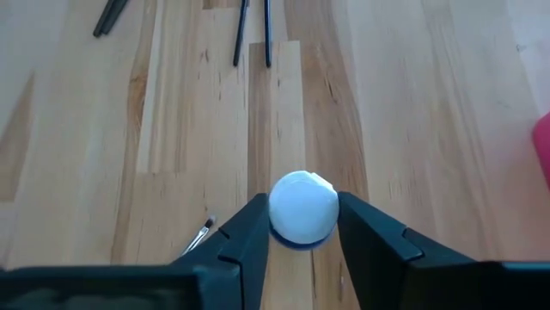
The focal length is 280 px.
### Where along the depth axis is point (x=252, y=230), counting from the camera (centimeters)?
7 centimeters

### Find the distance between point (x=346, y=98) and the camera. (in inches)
9 inches

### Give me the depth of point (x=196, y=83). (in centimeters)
23 centimeters

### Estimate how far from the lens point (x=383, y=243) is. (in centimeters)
7 centimeters

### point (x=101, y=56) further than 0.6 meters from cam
no

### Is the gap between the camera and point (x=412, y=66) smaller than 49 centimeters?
yes

